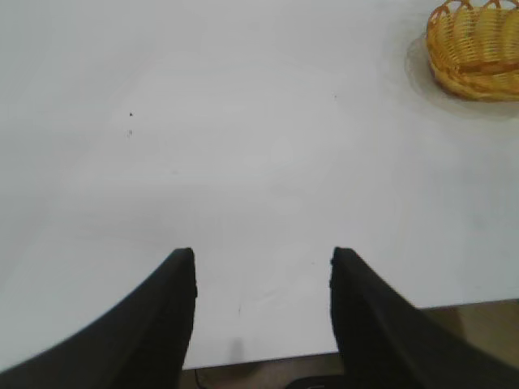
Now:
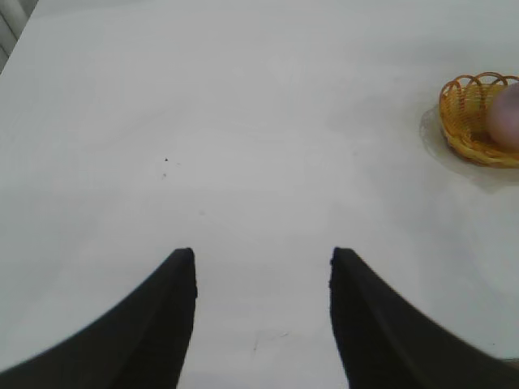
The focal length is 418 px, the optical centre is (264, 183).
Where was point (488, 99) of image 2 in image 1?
[478, 25]
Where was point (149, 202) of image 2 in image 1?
[116, 162]
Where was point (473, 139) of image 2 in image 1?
[460, 72]
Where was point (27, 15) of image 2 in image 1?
out of view
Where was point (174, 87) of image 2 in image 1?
[133, 29]
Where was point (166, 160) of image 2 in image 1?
[131, 114]
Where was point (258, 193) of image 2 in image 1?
[233, 145]
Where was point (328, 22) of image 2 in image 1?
out of view
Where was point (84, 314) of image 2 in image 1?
[57, 287]
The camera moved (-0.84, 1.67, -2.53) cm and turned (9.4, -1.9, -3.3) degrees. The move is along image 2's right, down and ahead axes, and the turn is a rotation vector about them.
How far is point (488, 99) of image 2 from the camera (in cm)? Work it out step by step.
Same point in image 1: (478, 25)
Lens distortion: small
Corrected for the turn = (478, 25) rotated by (-9.4, 1.9, 3.3) degrees = (492, 110)
Shift in y = 110 - 99 = 11 px
Pixels from centre = 110 - 183 = -73 px
Depth = (focal length × move down - pixels from centre × move ahead) / shift = (418 × 1.67 - (-73) × (-2.53)) / 11 = (698.06 - 184.69) / 11 = 513.37 / 11 = 46.7 cm
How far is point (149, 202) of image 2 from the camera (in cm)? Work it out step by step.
Same point in image 1: (116, 162)
Lens distortion: small
Corrected for the turn = (116, 162) rotated by (-9.4, 1.9, 3.3) degrees = (130, 223)
Shift in y = 223 - 202 = 21 px
Pixels from centre = 223 - 183 = 40 px
Depth = (focal length × move down - pixels from centre × move ahead) / shift = (418 × 1.67 - 40 × (-2.53)) / 21 = (698.06 - (-101.2)) / 21 = 799.26 / 21 = 38.1 cm
